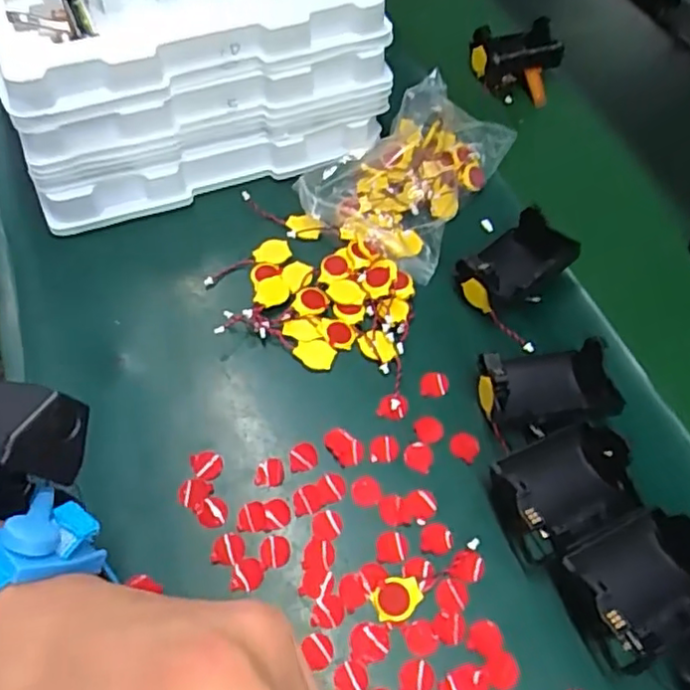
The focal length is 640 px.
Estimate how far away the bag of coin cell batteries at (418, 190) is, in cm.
45.1
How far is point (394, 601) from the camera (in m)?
0.311
